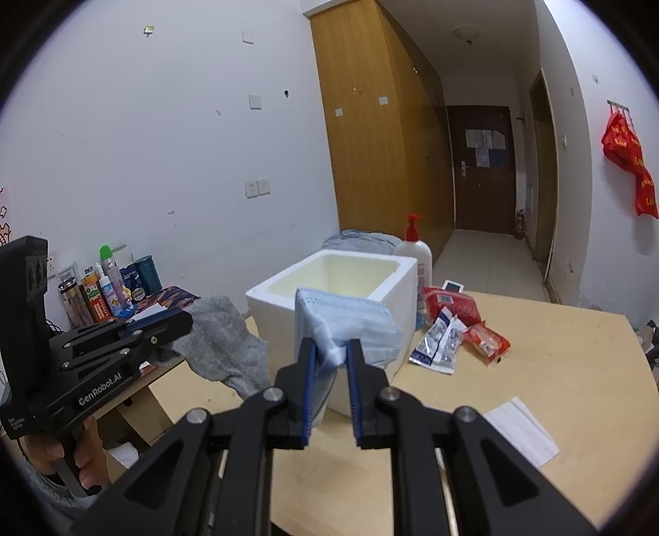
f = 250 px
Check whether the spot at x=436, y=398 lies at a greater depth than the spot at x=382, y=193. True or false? false
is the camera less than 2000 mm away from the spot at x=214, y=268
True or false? true
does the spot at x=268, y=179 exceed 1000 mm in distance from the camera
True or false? true
